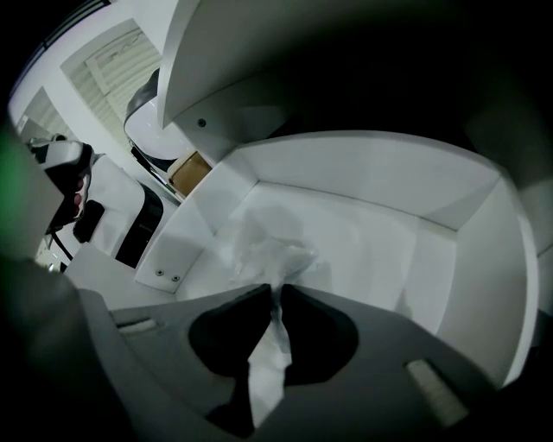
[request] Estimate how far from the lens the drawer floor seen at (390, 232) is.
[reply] 0.112 m
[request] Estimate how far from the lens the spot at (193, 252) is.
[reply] 0.215 m
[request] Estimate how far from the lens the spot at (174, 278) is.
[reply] 0.199 m
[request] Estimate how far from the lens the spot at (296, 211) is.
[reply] 0.184 m
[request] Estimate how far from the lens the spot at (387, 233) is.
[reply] 0.113 m
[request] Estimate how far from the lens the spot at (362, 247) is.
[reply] 0.119 m
